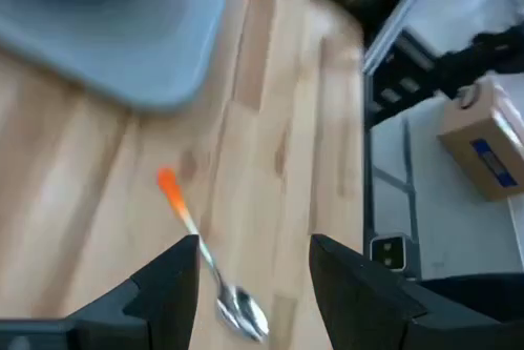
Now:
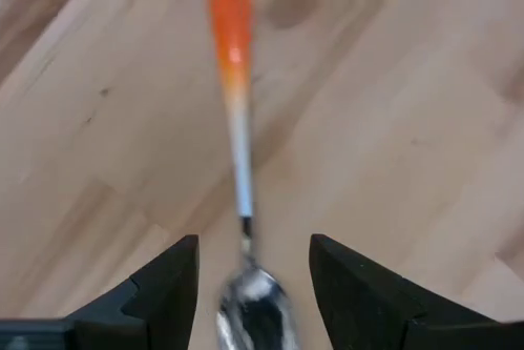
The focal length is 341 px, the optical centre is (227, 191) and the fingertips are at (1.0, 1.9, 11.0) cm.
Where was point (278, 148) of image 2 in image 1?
[209, 231]
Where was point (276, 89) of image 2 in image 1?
[198, 206]
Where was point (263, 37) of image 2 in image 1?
[183, 188]
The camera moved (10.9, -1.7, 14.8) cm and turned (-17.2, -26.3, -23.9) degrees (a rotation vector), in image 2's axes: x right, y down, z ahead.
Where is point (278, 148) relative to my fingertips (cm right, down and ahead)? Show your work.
Same point in image 1: (209, 231)
Lens distortion: small
Corrected for the turn = (209, 231) rotated by (17.2, 26.3, 23.9) degrees = (377, 151)
Parallax in x = 377 − 278 = 99 px
Pixels from centre = 377 − 227 = 150 px
Depth = (focal length × move right − pixels from centre × move ahead) ÷ parallax = (341 × 10.9 − 150 × 14.8) ÷ 99 = (3716.9 − 2220) ÷ 99 = 1496.9 ÷ 99 = 15.1 cm
Right of the camera = (x − centre x) × depth ÷ focal length = (278 − 227) × 15.1 ÷ 341 = 2.3 cm
Down from the camera = (y − centre y) × depth ÷ focal length = (148 − 191) × 15.1 ÷ 341 = -1.9 cm
Offset = (right, down, depth) − fingertips = (2.3, -1.9, 15.1) − (1.0, 1.9, 11.0) = (1.3, -3.8, 4.1) cm
If I closed now, would that point be between the fingertips? no
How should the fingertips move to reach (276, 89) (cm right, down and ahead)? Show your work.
Same point in image 1: (198, 206)
Lens distortion: small
Corrected for the turn = (198, 206) rotated by (17.2, 26.3, 23.9) degrees = (378, 121)
Parallax in x = 378 − 276 = 102 px
Pixels from centre = 378 − 227 = 151 px
Depth = (focal length × move right − pixels from centre × move ahead) ÷ parallax = (341 × 10.9 − 151 × 14.8) ÷ 102 = (3716.9 − 2234.8) ÷ 102 = 1482.1 ÷ 102 = 14.5 cm
Right of the camera = (x − centre x) × depth ÷ focal length = (276 − 227) × 14.5 ÷ 341 = 2.1 cm
Down from the camera = (y − centre y) × depth ÷ focal length = (89 − 191) × 14.5 ÷ 341 = -4.3 cm
Offset = (right, down, depth) − fingertips = (2.1, -4.3, 14.5) − (1.0, 1.9, 11.0) = (1.1, -6.2, 3.5) cm
If I closed now, would that point be between the fingertips? no
